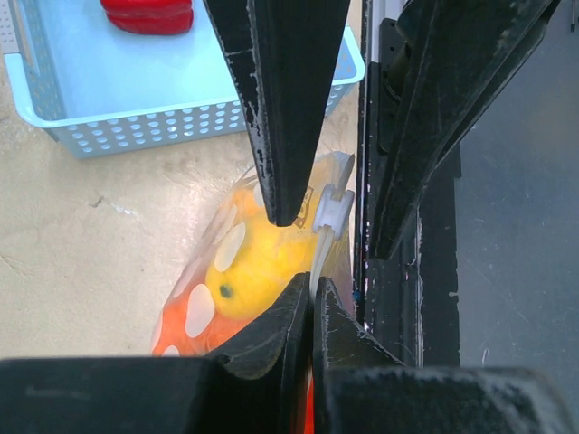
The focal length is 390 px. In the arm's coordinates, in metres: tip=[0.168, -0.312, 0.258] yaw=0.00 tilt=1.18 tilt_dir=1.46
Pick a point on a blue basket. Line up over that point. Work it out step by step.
Blue basket: pixel (122, 90)
Going straight down, the gripper lands at: (259, 323)
Error right in the image ≈ -0.154 m
Error up in the image ≈ 0.224 m
Image right, in the arm's axes = (cos(yaw), sin(yaw)) = (cos(0.00), sin(0.00)) = (1.000, 0.000)
Image up, in the arm's axes = (-sin(yaw), cos(yaw)) = (0.000, 1.000)
Move = error right × image right + error up × image up = -0.154 × (1.000, 0.000) + 0.224 × (0.000, 1.000) = (-0.154, 0.224) m
Target = tip + move = (0.168, -0.312) + (-0.154, 0.224) = (0.014, -0.088) m
Distance to move = √((-0.154)² + 0.224²) = 0.272 m
Lined up to begin with (within 0.02 m)? 0.272 ≥ 0.02, so no
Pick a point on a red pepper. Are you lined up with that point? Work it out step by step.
Red pepper: pixel (173, 17)
Going straight down, the gripper lands at: (259, 323)
Error right in the image ≈ -0.112 m
Error up in the image ≈ 0.300 m
Image right, in the arm's axes = (cos(yaw), sin(yaw)) = (cos(0.00), sin(0.00)) = (1.000, 0.000)
Image up, in the arm's axes = (-sin(yaw), cos(yaw)) = (0.000, 1.000)
Move = error right × image right + error up × image up = -0.112 × (1.000, 0.000) + 0.300 × (0.000, 1.000) = (-0.112, 0.300) m
Target = tip + move = (0.168, -0.312) + (-0.112, 0.300) = (0.056, -0.012) m
Distance to move = √((-0.112)² + 0.300²) = 0.320 m
Lined up (within 0.02 m)? 0.320 ≥ 0.02, so no
